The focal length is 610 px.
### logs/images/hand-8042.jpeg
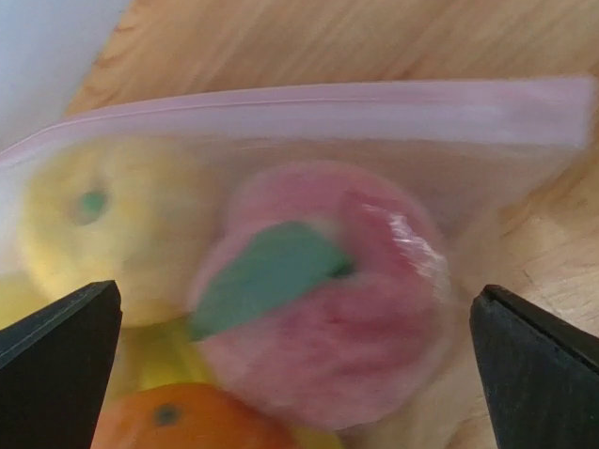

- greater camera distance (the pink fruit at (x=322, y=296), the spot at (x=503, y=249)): The spot at (x=503, y=249)
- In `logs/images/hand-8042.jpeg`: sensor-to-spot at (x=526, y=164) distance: 0.17 metres
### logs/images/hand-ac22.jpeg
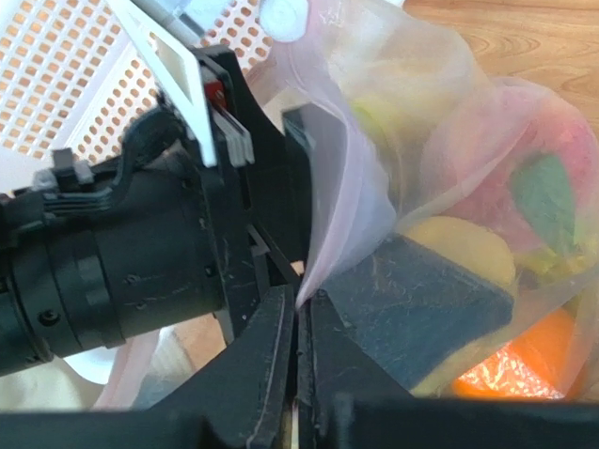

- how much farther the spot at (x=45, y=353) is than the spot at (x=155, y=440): 0.15 metres
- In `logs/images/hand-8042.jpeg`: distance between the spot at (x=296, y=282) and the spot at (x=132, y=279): 0.05 metres
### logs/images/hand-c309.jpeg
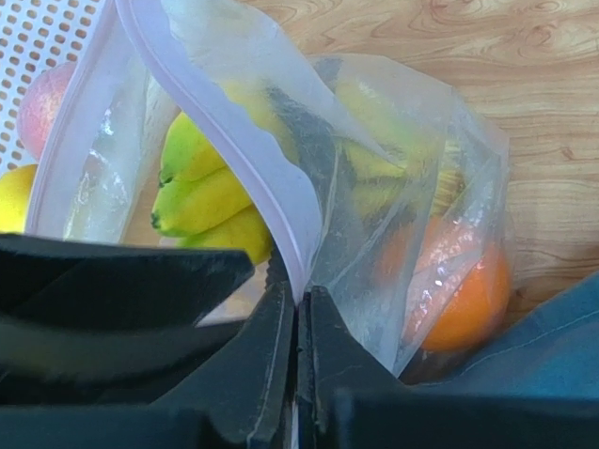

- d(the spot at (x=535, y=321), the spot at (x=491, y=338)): 0.04 metres
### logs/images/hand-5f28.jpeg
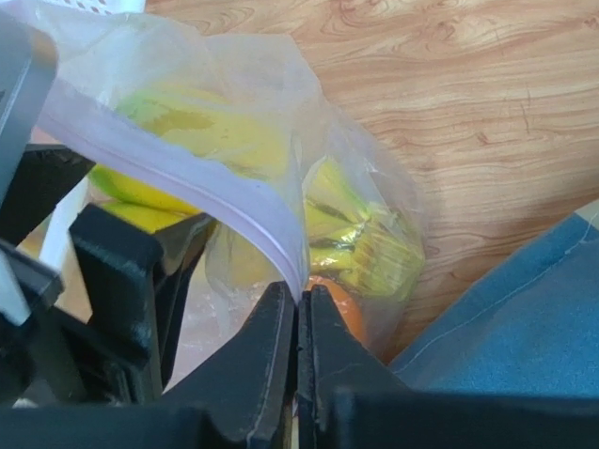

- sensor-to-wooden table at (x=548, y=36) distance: 0.39 metres
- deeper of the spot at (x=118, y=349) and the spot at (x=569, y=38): The spot at (x=569, y=38)
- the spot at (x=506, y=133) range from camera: 0.39 metres
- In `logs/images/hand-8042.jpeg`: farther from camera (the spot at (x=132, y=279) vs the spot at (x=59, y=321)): The spot at (x=132, y=279)
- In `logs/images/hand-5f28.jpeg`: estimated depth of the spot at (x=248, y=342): 0.10 metres
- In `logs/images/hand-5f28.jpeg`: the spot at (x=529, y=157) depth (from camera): 0.39 metres
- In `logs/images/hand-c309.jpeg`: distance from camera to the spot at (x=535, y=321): 0.32 metres
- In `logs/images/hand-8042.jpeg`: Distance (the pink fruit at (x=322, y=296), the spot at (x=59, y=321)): 0.06 metres
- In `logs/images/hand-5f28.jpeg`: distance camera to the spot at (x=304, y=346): 0.11 metres
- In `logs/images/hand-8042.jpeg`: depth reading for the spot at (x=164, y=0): 0.22 metres
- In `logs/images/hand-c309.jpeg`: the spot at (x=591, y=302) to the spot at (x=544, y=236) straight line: 0.07 metres
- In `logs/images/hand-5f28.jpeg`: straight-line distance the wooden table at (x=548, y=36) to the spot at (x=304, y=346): 0.35 metres
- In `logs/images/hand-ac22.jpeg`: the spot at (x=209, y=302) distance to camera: 0.19 metres
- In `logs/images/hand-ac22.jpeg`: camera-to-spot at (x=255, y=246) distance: 0.18 metres
